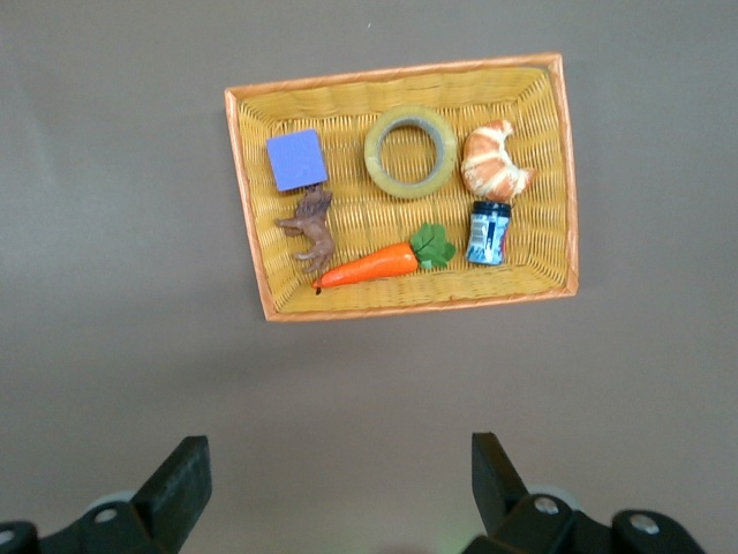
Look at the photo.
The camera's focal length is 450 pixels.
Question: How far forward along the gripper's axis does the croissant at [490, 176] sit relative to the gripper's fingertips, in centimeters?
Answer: 39.5 cm

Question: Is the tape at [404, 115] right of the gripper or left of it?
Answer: right

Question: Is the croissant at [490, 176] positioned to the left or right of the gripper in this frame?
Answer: right

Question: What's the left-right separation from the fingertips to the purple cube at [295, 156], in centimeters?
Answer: 7.5 cm left

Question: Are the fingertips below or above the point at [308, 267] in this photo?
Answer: below

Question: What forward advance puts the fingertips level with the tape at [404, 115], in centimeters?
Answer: 39.2 cm

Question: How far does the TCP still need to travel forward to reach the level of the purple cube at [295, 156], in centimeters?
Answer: 38.0 cm

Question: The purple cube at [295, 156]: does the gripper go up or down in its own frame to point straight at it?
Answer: up

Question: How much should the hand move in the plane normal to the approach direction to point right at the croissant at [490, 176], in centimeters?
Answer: 15.9 cm right, then 14.0 cm up

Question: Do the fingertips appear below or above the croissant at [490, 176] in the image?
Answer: below

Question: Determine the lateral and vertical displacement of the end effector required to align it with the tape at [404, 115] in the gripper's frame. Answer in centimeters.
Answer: 5.3 cm right, then 20.9 cm up

